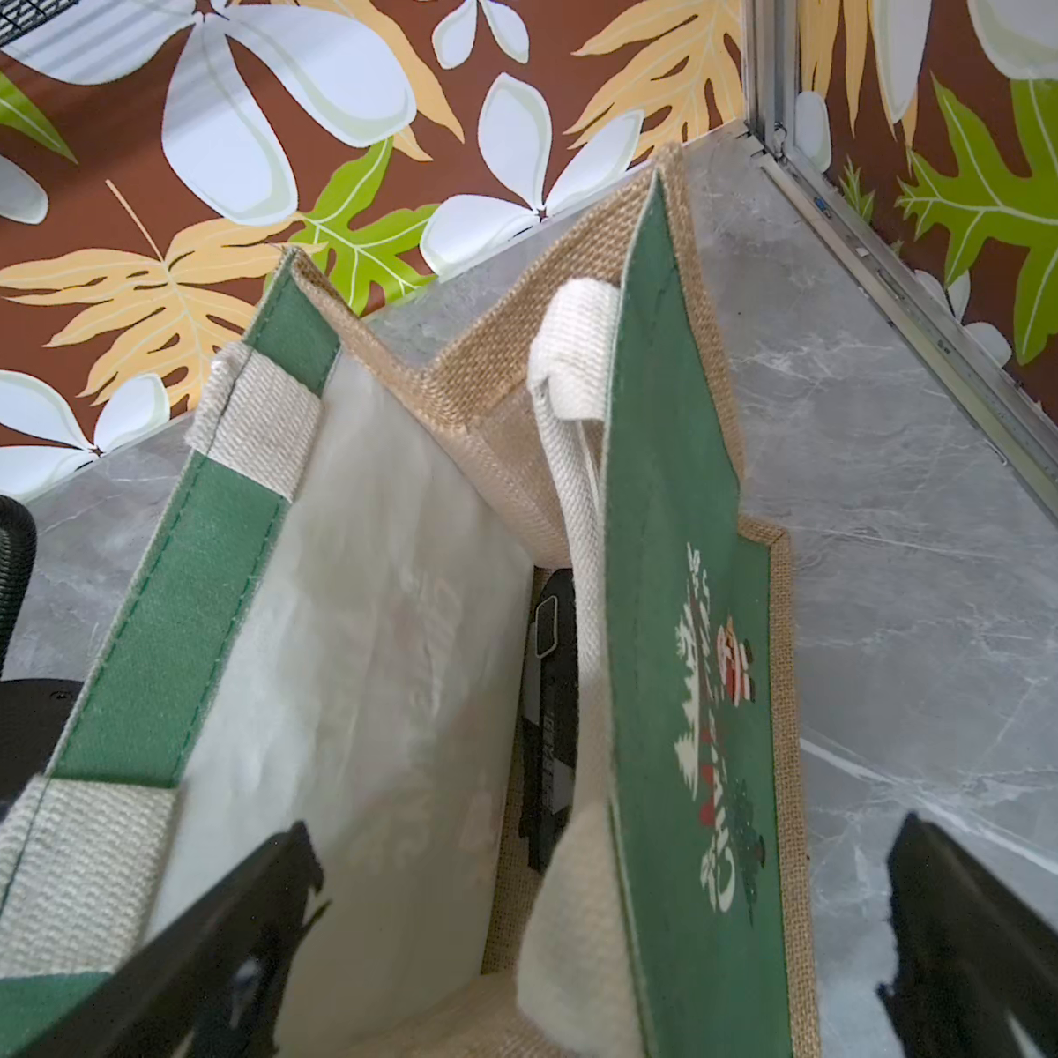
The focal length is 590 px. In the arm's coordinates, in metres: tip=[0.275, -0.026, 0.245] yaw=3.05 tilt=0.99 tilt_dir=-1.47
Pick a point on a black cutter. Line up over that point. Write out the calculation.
Black cutter: pixel (547, 698)
Where the gripper would land: (724, 874)
Gap right in the image ≈ -0.088 m
Gap up in the image ≈ 0.080 m
Image right, in the arm's axes = (cos(yaw), sin(yaw)) = (cos(3.05), sin(3.05)) = (-0.996, 0.091)
Image up, in the arm's axes = (-sin(yaw), cos(yaw)) = (-0.091, -0.996)
Move = gap right × image right + gap up × image up = -0.088 × (-0.996, 0.091) + 0.080 × (-0.091, -0.996) = (0.080, -0.088) m
New position = tip + move = (0.275, -0.026) + (0.080, -0.088) = (0.355, -0.114) m
Distance to move = √(0.080² + (-0.088)²) = 0.119 m
Already lined up (within 0.02 m)? 0.119 ≥ 0.02, so no
